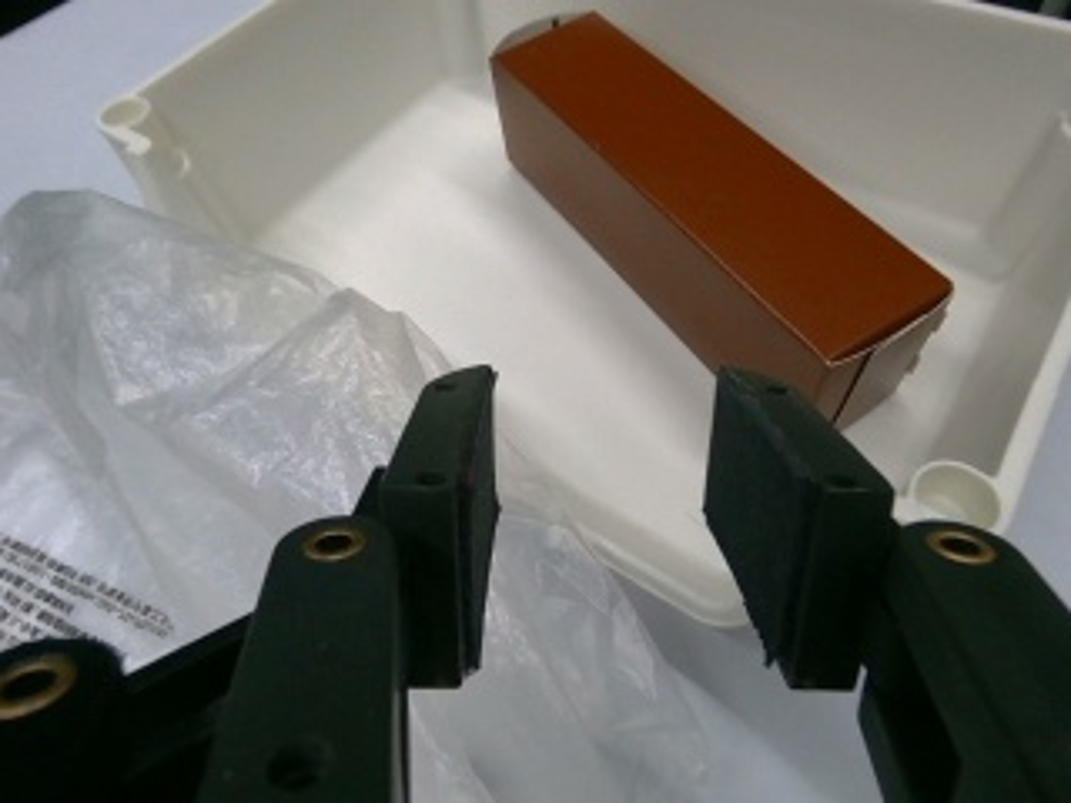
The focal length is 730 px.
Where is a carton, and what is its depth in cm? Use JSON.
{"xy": [704, 202], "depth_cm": 23.2}
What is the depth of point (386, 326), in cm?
19.4
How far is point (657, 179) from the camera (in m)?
0.240
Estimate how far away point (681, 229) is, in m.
0.228
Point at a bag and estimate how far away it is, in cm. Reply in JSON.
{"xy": [118, 403], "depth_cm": 18.6}
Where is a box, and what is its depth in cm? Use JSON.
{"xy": [1062, 359], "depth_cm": 15.8}
